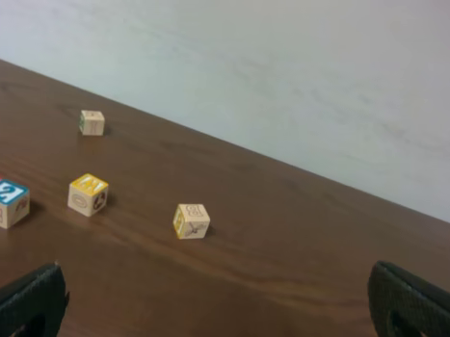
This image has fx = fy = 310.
Input: Tell me how far into the scene the block at [87, 198] sits, measured from the camera.
Output: About 13.0 inches
Input: Jaw opening for the block at [87, 198]?
Output: About 1.7 inches
